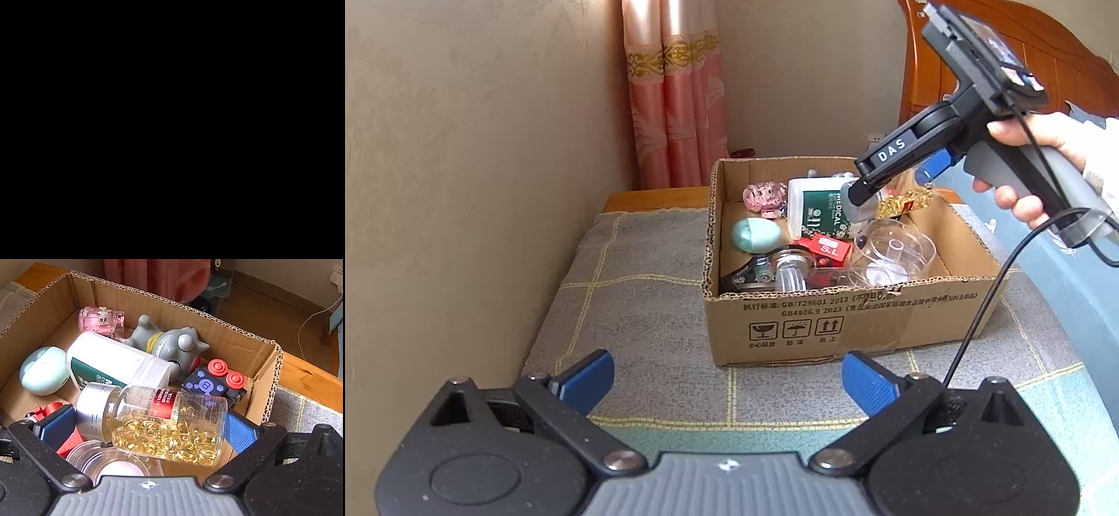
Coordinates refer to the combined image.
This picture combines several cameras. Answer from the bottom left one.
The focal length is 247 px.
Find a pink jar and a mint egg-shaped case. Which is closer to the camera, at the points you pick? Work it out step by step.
Pink jar: pixel (100, 321), depth ≈ 26.8 cm
Mint egg-shaped case: pixel (43, 370), depth ≈ 22.8 cm
Compare the depths: 22.8 < 26.8
Answer: mint egg-shaped case
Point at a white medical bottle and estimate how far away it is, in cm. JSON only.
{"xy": [116, 365], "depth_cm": 19.2}
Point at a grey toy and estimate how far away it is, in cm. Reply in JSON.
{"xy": [170, 344], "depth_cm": 22.7}
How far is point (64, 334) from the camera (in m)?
0.287
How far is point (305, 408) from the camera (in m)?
0.251
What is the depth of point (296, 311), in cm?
111.5
